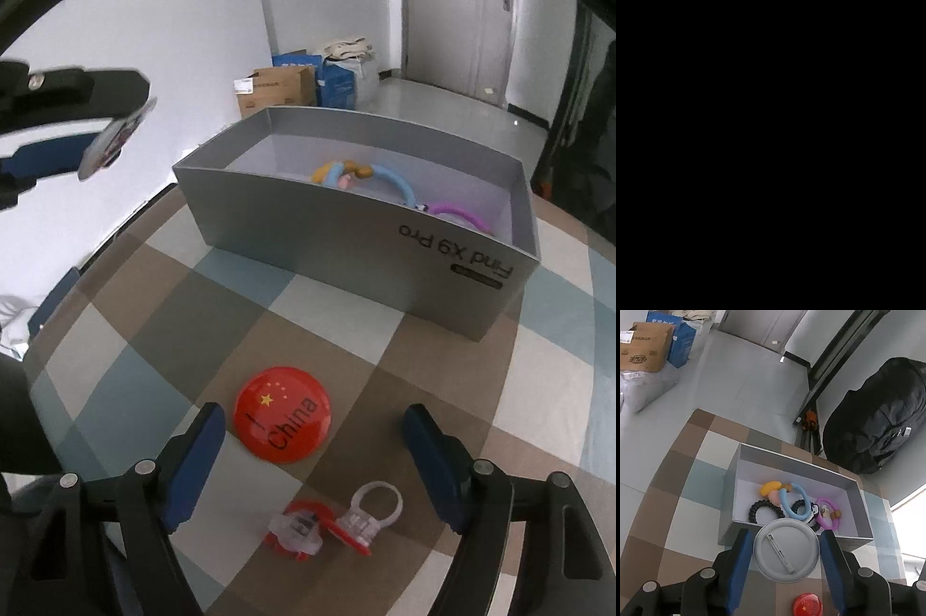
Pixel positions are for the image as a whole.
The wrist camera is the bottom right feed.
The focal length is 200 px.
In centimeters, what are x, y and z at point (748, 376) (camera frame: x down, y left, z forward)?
(-67.8, 19.3, 144.6)

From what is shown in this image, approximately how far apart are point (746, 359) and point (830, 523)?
1.783m

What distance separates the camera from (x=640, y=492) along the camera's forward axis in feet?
1.888

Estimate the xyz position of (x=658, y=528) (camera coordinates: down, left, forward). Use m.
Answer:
(0.064, 0.120, 0.175)

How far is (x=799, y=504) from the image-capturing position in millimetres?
273

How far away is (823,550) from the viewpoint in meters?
0.101

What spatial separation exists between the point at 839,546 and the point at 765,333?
251.1cm

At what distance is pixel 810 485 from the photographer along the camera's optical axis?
0.279 metres

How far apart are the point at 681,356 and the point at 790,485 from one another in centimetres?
123.6

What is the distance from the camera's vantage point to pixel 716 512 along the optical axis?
0.219 metres

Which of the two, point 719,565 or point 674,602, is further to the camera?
point 719,565

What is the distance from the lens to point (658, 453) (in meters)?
0.707

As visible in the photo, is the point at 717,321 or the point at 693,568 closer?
the point at 693,568

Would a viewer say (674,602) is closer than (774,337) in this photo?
Yes

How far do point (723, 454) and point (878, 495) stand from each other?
13.30 inches

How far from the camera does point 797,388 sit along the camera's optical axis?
1697 millimetres

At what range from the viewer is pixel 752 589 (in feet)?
0.582

